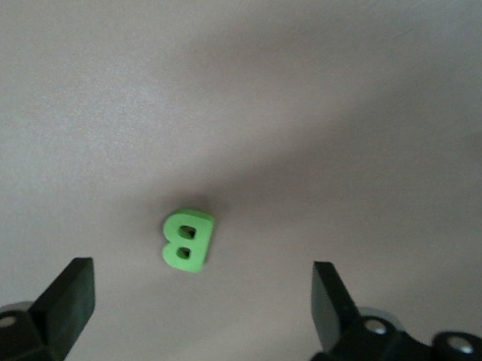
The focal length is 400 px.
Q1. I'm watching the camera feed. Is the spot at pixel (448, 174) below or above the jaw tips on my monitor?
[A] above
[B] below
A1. A

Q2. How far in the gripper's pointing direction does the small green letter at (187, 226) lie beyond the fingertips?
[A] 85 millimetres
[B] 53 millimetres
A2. B

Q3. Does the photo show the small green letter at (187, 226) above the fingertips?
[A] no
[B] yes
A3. B

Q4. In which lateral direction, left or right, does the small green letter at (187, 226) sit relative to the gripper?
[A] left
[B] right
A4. A

